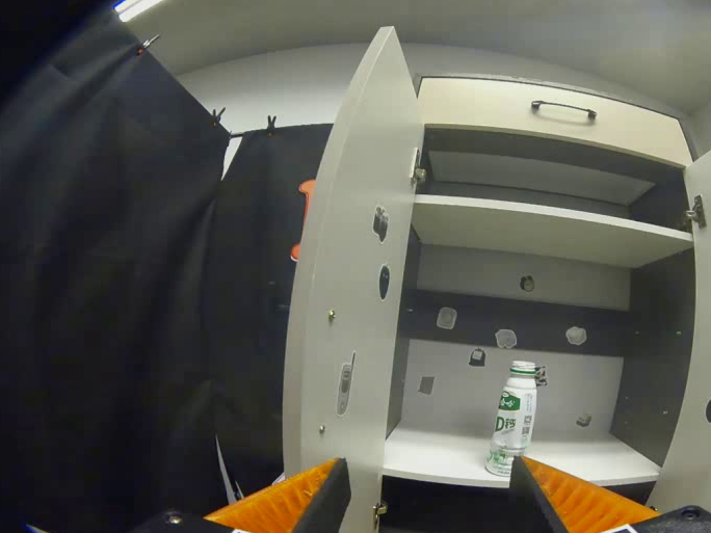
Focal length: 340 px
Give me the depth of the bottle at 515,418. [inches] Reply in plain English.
In camera coordinates, the bottle at 515,418 has a depth of 14.2 in.
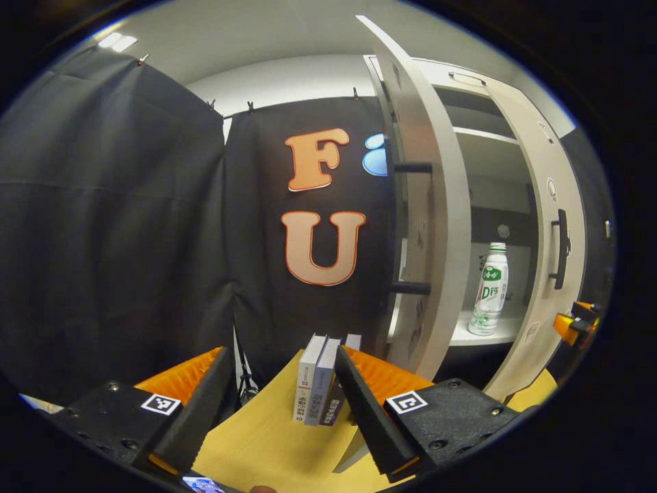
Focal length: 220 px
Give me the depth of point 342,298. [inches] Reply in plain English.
In camera coordinates, point 342,298 has a depth of 30.3 in.
